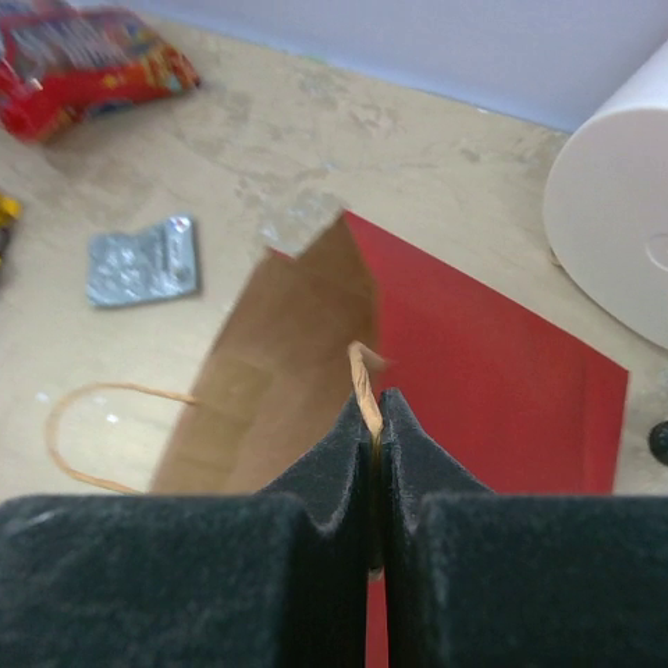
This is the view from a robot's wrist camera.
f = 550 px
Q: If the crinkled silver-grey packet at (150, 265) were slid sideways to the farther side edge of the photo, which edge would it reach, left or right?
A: Right.
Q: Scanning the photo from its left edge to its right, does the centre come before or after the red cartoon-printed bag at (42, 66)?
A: After.
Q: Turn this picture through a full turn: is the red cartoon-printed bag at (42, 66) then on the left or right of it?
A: Left.
